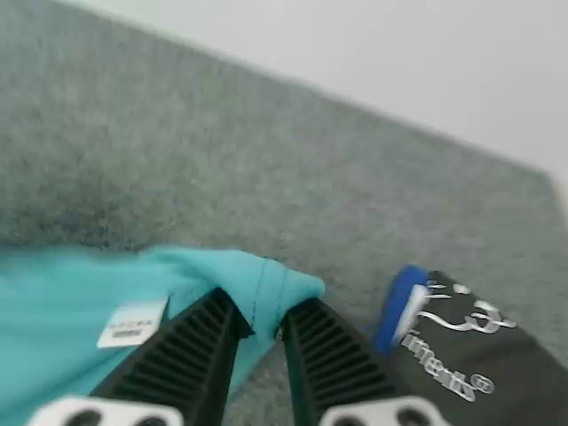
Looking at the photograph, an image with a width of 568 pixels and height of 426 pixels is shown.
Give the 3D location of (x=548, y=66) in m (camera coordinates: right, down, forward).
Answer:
(0.296, -0.171, 0.463)

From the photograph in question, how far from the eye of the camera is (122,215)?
350 millimetres

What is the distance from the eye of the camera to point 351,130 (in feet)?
1.626

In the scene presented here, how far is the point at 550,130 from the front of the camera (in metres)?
0.533

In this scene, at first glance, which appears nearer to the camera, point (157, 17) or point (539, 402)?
point (539, 402)

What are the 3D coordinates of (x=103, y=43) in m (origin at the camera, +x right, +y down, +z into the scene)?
(-0.209, -0.187, 0.443)

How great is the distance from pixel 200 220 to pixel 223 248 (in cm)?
3.4

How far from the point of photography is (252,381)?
314mm

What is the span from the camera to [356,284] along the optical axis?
386mm

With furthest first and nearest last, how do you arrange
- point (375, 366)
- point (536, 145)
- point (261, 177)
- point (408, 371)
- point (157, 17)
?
point (536, 145) > point (157, 17) > point (261, 177) > point (408, 371) > point (375, 366)

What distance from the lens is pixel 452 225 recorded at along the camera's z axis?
46.5 centimetres

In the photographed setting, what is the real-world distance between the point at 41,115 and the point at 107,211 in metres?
0.120

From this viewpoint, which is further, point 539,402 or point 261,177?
point 261,177

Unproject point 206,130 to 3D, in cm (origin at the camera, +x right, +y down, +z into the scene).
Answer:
(-9.2, -8.8, 42.6)

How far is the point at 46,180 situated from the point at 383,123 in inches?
15.16

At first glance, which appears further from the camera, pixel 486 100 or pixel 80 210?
pixel 486 100

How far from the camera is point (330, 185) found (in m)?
0.441

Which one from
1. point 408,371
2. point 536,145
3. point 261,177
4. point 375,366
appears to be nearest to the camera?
point 375,366

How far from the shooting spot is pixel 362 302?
378 mm

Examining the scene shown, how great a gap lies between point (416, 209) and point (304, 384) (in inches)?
15.81

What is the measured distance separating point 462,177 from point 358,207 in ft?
0.560

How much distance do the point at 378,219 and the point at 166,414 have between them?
1.254 ft

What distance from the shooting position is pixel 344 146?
47.8 cm
